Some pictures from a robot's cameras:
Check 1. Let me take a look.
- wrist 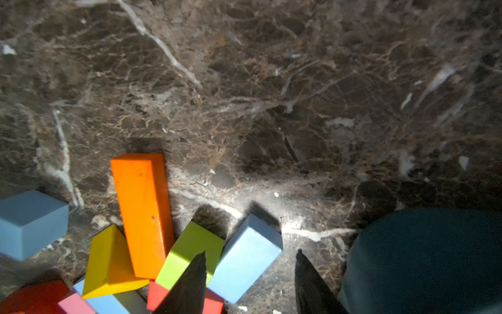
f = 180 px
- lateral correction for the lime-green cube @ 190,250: left
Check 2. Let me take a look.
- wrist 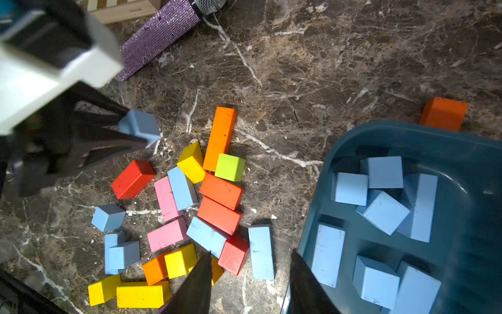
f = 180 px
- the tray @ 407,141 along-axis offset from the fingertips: 9.8cm
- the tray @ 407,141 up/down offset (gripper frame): up: 2.8cm
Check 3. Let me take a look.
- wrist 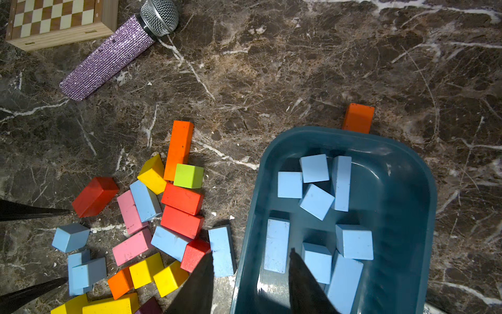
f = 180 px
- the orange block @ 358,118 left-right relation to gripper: right
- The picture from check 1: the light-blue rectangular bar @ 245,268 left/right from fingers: left: 0.3cm
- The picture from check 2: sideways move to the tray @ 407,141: right: 15.2cm
